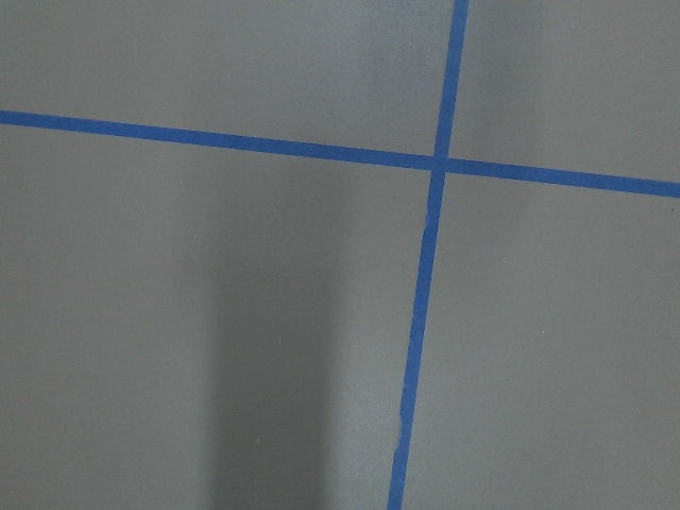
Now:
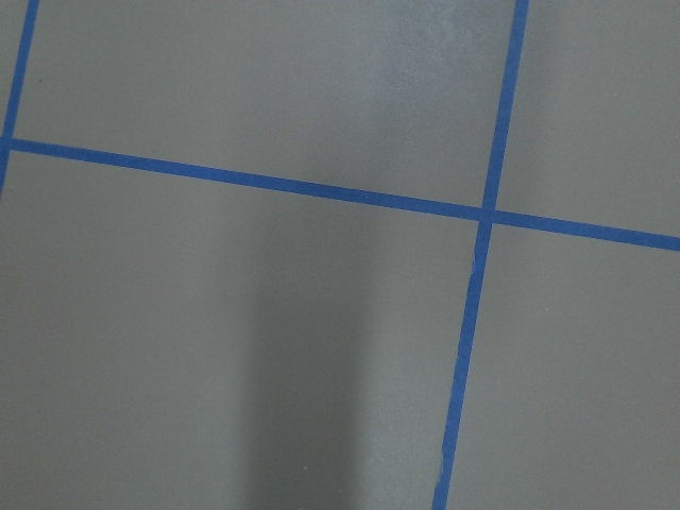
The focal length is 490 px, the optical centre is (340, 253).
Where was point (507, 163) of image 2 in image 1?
[459, 106]
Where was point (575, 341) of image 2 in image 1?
[535, 294]
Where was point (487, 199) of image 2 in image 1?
[439, 146]
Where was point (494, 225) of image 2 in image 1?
[447, 174]
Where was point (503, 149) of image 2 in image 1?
[454, 91]
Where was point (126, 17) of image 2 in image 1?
out of view
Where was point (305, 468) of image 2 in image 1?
[258, 440]
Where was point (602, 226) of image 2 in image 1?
[562, 171]
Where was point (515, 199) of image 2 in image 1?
[469, 145]
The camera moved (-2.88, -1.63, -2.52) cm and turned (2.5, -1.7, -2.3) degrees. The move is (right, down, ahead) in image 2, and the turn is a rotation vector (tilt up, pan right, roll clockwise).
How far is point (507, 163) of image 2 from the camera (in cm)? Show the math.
In image 1: (459, 106)
Lens distortion: small
Corrected for the turn = (459, 106) rotated by (-2.5, 1.7, 2.3) degrees = (478, 133)
Disparity in y = 133 − 163 = -30 px
Pixels from centre = 133 − 253 = -120 px
Depth = (focal length × move down − pixels from centre × move ahead) / disparity = (490 × (-1.63) − (-120) × (-2.52)) / (-30) = (-798.7 − 302.4) / (-30) = -1101.1 / (-30) = 36.7 cm
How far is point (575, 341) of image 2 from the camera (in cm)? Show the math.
In image 1: (535, 294)
Lens distortion: small
Corrected for the turn = (535, 294) rotated by (-2.5, 1.7, 2.3) degrees = (551, 325)
Disparity in x = 551 − 575 = -24 px
Pixels from centre = 551 − 340 = 211 px
Depth = (focal length × move right − pixels from centre × move ahead) / disparity = (490 × (-2.88) − 211 × (-2.52)) / (-24) = (-1411.2 − (-531.72)) / (-24) = -879.48 / (-24) = 36.6 cm
